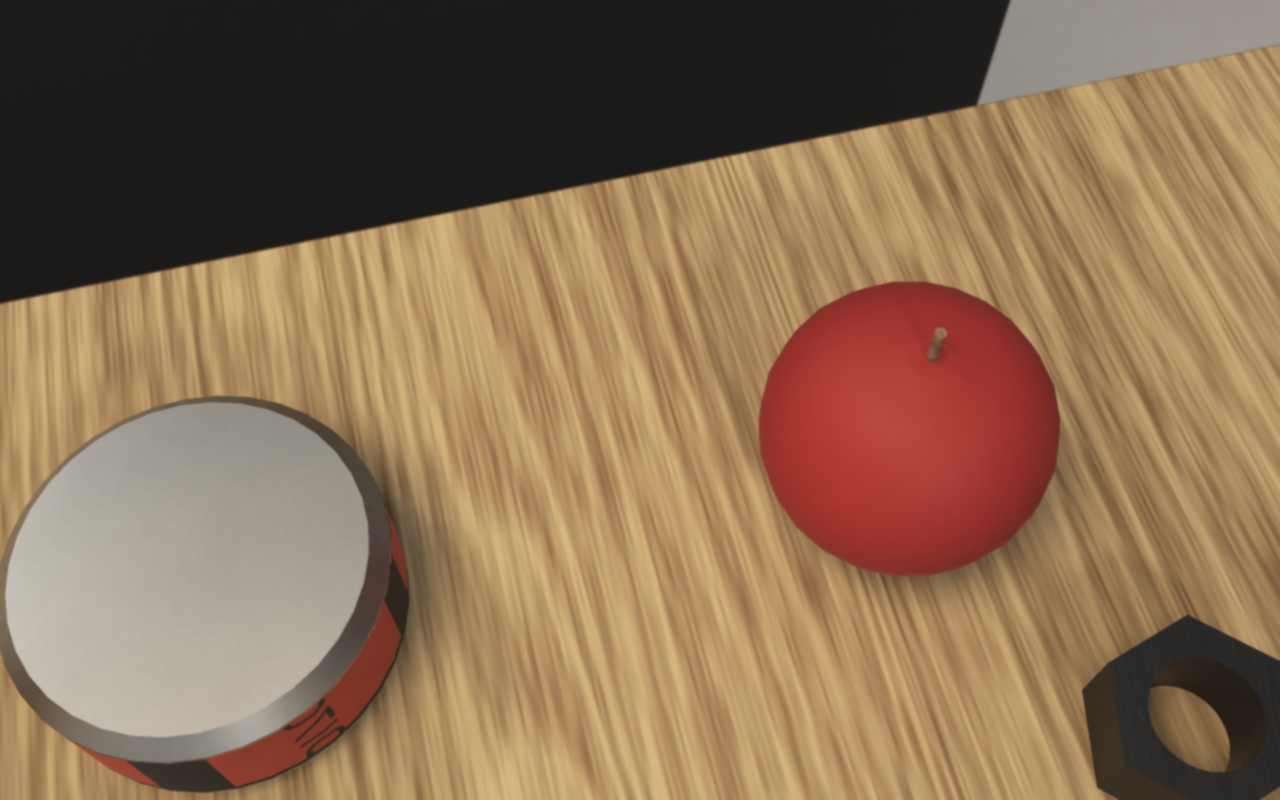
whats closer to the camera the point at [752, 444] or the point at [274, 559]
Tell me briefly. Pretty sure it's the point at [274, 559].
how far the nut at [1205, 675] from the can at [204, 594]
Tell me briefly. approx 220 mm
Along the viewing direction, how far away is the point at [1047, 384]? Tell me briefly. That's 289 mm.
What depth does the camera see the can at [204, 594] at? Tell me briefly. I'd estimate 283 mm.
Depth check: which is nearer the camera, the point at [194, 312] or the point at [855, 700]? Tell me briefly. It's the point at [855, 700].
From this vantage point, how far off is the nut at [1205, 675]? Tell me briefly. Depth: 298 mm.
Please verify whether the lens is less than 800 mm from the point at [563, 583]. Answer yes or no. yes
Distance of the point at [121, 602] from the lens? Tell me briefly. The camera is 282 mm from the point at [121, 602].
